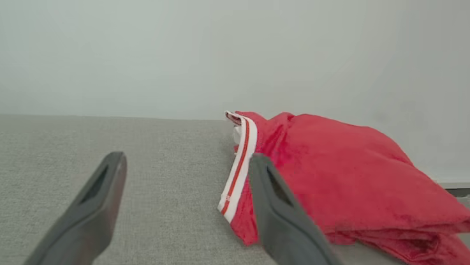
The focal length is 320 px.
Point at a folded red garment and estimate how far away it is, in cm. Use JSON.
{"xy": [351, 188], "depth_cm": 26.7}
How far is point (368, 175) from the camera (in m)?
0.275
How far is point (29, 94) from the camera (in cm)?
64.5
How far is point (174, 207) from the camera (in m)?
0.296
